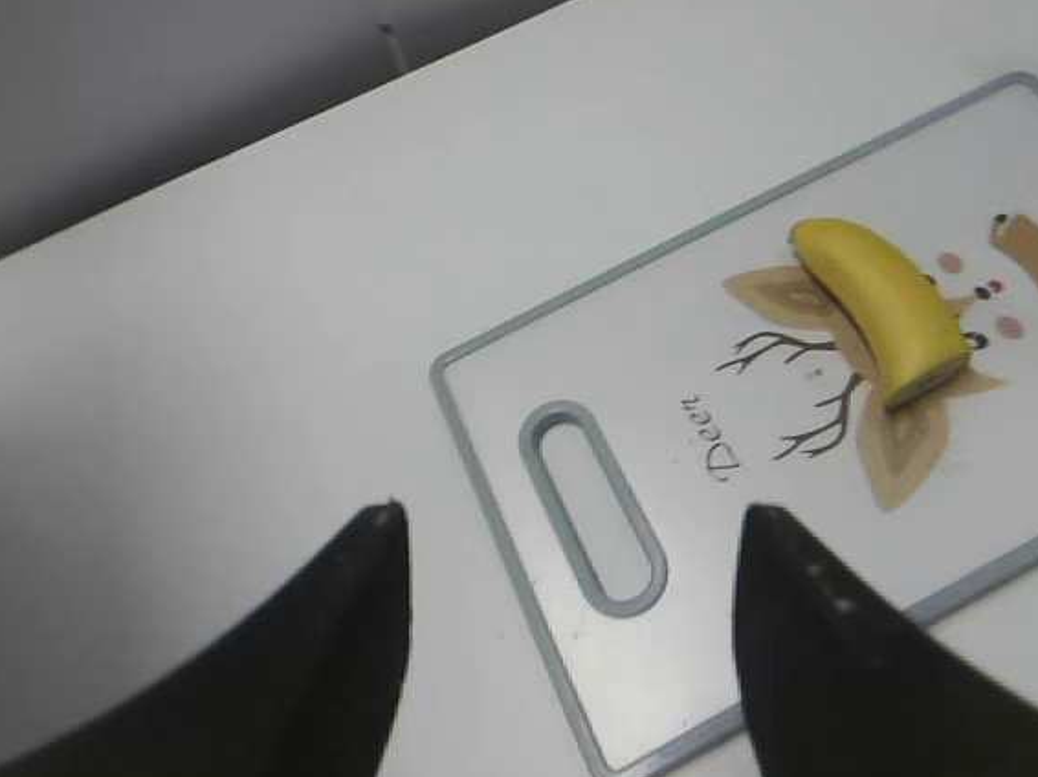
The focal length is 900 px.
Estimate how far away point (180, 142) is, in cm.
59.4
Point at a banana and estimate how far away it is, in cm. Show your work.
Position in the image: (892, 301)
Opposite edges: (838, 219), (934, 385)
Span in pixels = √((934 - 838)² + (385 - 219)²) = 192 px
True span ≈ 9.3 cm
Depth = focal length × true span / span in pixels = 900 × 9.3 / 192 = 43.6 cm
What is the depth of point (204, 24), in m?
0.539
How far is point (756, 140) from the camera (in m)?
0.516
